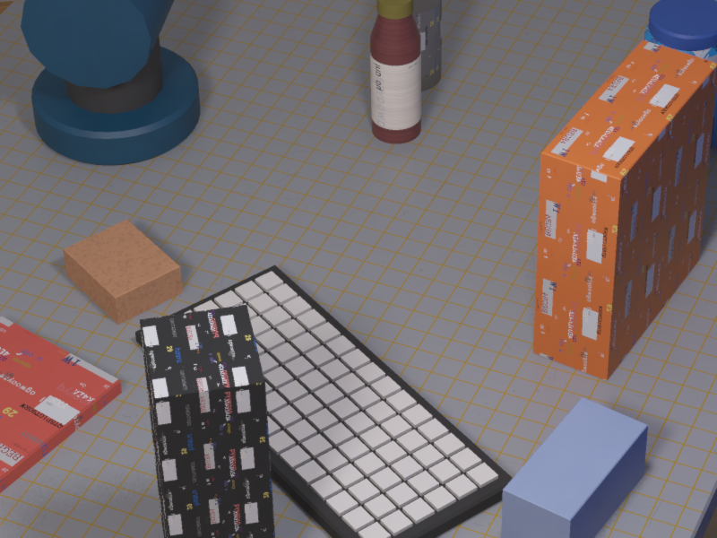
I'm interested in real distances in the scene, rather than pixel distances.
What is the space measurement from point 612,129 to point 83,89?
502mm

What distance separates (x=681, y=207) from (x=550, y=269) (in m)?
0.126

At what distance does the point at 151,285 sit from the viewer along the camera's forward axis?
176.0 centimetres

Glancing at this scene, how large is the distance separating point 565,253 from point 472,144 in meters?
0.302

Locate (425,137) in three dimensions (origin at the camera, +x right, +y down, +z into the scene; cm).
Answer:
(5.7, -11.2, 193.7)

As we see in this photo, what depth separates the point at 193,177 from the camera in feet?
6.238

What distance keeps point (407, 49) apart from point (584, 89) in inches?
7.73

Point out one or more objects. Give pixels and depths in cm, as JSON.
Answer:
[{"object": "box", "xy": [123, 271], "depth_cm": 176.5}]

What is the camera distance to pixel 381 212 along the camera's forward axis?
1860mm

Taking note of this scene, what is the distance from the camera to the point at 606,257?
1627 mm

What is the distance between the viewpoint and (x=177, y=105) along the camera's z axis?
1.920 m

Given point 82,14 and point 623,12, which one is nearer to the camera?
point 82,14

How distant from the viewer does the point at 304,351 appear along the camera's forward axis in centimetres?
170.8

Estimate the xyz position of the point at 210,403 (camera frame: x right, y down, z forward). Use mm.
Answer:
(-93, 84, 1422)

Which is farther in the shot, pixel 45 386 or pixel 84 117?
pixel 84 117

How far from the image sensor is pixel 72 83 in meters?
1.910

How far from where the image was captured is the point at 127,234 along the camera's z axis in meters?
1.800

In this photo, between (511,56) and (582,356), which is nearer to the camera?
(582,356)
